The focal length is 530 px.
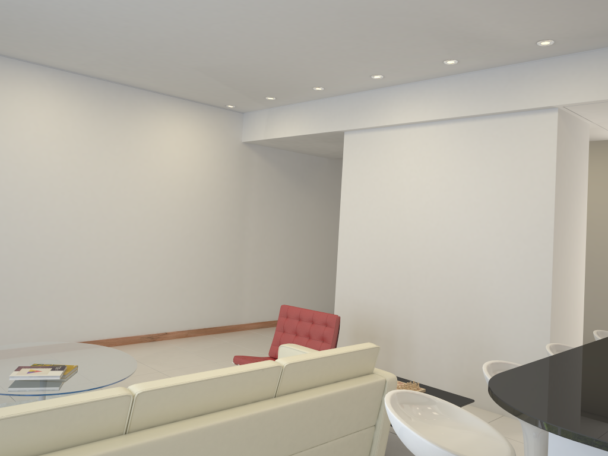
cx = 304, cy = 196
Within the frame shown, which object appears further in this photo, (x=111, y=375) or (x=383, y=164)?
(x=383, y=164)

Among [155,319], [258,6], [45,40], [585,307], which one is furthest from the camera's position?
[585,307]

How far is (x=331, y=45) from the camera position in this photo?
4.62 m

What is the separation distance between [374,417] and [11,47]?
15.9ft

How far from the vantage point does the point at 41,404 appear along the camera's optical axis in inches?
72.9

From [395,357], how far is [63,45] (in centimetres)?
461

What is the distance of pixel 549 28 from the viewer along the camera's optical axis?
3.96 metres

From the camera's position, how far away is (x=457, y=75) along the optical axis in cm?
525

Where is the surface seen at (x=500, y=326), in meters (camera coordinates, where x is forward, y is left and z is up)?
(4.81, -1.80, -1.19)

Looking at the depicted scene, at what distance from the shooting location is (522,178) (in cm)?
478

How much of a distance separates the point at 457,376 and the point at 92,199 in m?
4.46

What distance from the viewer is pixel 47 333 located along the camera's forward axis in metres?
5.85

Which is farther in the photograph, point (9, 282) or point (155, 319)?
point (155, 319)

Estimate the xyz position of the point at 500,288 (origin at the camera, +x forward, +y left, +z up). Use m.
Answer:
(4.84, -1.81, -0.84)

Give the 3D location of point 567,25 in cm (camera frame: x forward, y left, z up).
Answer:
(390, -195, 127)

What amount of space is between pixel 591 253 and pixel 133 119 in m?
6.52

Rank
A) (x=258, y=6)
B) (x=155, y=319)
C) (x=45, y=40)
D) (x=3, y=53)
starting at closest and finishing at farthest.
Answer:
(x=258, y=6) < (x=45, y=40) < (x=3, y=53) < (x=155, y=319)

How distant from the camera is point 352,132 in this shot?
6298 millimetres

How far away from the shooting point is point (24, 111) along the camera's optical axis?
18.6 feet

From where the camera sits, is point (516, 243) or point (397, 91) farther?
point (397, 91)

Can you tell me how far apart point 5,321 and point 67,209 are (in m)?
1.33

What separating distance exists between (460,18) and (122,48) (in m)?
3.13

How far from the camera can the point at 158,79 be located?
6146 millimetres
